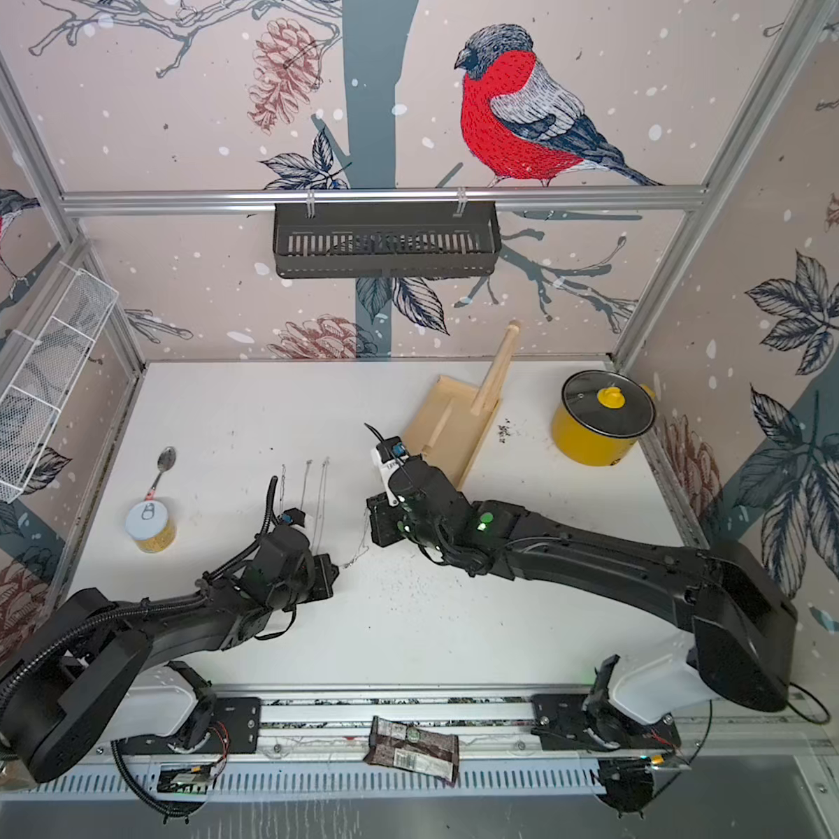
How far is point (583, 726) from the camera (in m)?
0.741
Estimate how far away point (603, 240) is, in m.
1.030
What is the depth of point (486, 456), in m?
1.057
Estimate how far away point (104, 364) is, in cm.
115.0
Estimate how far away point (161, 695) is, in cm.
57.7
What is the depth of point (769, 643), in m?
0.447
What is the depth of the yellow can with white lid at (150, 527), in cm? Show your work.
Physical size ≈ 10.3 cm
Edge pixels: (136, 502), (164, 552)
Size in pixels = √((164 - 136)² + (552 - 502)²) = 57 px
Focal length ≈ 510 px
Distance = focal length · physical size / size in pixels = 510 · 10.3 / 57 = 92.2 cm
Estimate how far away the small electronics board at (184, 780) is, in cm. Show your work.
Physical size ≈ 8.5 cm
Edge pixels: (156, 783), (213, 777)
Size in pixels = √((213 - 156)² + (783 - 777)²) = 57 px
Distance = focal length · physical size / size in pixels = 510 · 8.5 / 57 = 76.1 cm
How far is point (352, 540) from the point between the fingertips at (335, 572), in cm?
7.0
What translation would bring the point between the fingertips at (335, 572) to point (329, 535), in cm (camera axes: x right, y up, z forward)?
-1.4, 4.6, 6.8
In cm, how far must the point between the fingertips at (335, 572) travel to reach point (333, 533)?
8.4
